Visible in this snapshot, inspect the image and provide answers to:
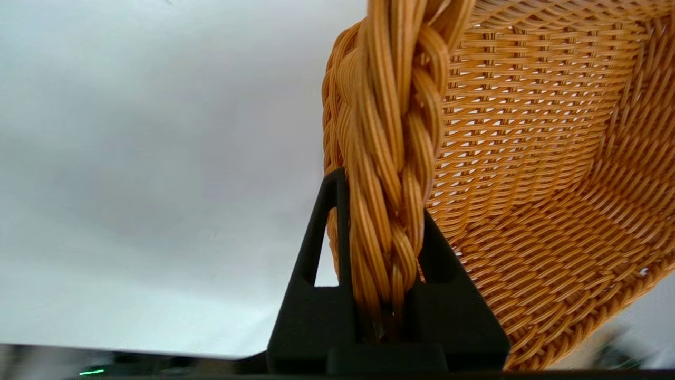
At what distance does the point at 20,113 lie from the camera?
0.19m

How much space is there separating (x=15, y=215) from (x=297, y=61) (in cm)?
20.6

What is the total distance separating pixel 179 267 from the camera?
26.2 cm

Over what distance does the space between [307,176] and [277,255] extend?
7.7 centimetres

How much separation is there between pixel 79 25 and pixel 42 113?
5.4 centimetres

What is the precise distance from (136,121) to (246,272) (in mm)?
148

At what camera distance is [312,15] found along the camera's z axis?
0.26 metres

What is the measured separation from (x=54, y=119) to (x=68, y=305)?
12.5 centimetres

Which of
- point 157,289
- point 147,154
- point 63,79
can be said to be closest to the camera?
point 63,79

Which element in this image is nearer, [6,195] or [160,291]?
[6,195]

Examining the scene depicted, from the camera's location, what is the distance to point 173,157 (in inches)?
9.31

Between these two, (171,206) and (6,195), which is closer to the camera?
(6,195)

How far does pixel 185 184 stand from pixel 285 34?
13.3 cm

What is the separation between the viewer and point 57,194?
20.7 cm

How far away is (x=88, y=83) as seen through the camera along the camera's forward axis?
19.9 cm

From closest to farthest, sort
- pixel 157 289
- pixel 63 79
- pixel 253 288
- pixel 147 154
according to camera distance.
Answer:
1. pixel 63 79
2. pixel 147 154
3. pixel 157 289
4. pixel 253 288

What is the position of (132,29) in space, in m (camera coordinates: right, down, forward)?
(-0.126, -0.099, 0.202)

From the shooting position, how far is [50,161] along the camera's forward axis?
200 millimetres

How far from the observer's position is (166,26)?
0.690ft

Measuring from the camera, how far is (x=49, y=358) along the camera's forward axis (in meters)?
0.23

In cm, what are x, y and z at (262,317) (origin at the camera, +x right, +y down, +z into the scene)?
(-7.6, 11.6, 32.0)

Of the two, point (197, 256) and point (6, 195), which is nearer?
point (6, 195)

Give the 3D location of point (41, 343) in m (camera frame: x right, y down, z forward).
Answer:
(-0.203, 0.100, 0.228)
